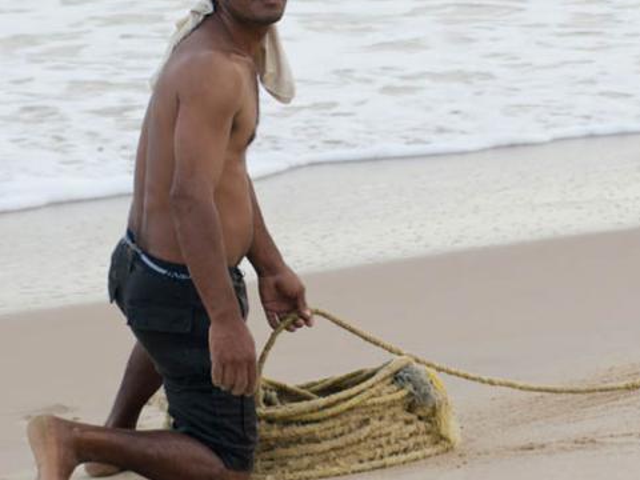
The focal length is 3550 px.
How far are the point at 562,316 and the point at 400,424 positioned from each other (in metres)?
2.78

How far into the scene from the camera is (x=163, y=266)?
7.56 metres

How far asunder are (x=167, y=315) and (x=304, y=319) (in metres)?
0.66

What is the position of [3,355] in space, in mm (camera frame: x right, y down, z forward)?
(-897, 327, 10070)

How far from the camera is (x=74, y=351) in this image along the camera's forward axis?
1015 centimetres

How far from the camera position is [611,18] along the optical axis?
2103 cm

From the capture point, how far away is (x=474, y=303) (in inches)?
431

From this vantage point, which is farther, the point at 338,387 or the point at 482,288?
the point at 482,288

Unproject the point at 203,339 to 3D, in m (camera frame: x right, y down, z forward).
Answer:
(-0.25, 0.21, 7.54)

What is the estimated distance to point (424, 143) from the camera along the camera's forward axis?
15331mm

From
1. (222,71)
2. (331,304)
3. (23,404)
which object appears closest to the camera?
(222,71)

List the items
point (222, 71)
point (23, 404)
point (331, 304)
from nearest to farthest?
point (222, 71) → point (23, 404) → point (331, 304)

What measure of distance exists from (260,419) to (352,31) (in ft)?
41.4

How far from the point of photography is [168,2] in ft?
76.0

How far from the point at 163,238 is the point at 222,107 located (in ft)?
1.35

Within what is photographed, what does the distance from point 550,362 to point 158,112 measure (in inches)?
100

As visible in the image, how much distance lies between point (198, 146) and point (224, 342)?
41 cm

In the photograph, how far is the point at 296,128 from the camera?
1581 cm

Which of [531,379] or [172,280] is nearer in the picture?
[172,280]

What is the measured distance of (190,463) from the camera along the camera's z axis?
7.47m

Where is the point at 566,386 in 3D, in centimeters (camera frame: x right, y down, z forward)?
(62, 37, 893)

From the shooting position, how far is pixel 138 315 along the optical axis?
759 cm
